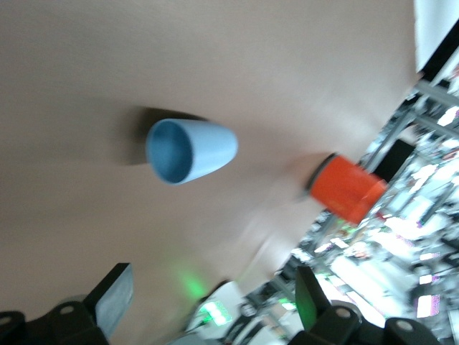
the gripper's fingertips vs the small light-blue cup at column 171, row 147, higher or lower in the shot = lower
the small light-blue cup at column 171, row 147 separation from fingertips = 21 centimetres
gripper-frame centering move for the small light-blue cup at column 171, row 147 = left: 6 centimetres, up: 8 centimetres
